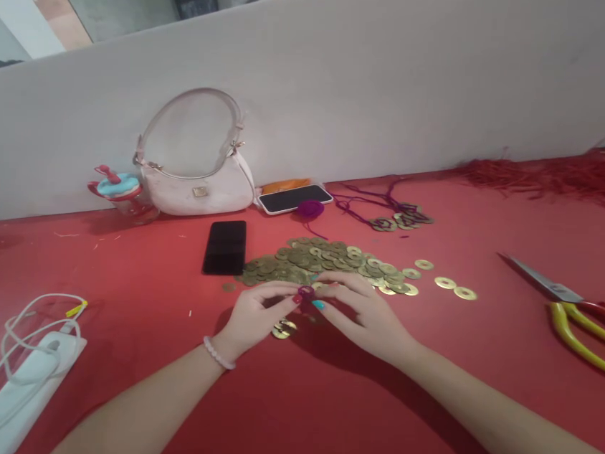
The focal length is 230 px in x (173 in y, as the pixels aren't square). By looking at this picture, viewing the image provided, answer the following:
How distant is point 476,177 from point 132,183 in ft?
2.387

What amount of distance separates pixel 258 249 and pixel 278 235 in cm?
5.8

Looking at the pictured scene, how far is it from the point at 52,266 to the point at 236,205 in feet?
1.497

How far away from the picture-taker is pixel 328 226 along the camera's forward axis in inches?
19.61

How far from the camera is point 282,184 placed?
0.561 m

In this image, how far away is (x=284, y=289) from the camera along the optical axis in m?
0.306

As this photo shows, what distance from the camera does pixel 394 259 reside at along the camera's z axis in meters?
0.451

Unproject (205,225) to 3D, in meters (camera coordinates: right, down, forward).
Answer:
(-0.208, -0.002, 0.469)

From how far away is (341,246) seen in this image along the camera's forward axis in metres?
0.458

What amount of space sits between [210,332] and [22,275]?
468mm

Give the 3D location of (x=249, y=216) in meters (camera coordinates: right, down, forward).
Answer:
(-0.113, -0.031, 0.498)

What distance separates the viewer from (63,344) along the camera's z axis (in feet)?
0.793

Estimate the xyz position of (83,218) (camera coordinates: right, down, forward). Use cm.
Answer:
(-60.4, -2.6, 47.4)

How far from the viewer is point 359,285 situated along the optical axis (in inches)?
12.26

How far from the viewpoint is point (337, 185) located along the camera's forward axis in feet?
1.974

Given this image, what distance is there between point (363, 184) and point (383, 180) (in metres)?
0.045

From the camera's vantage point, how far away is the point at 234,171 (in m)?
0.418

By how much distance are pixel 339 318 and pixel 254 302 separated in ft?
0.311
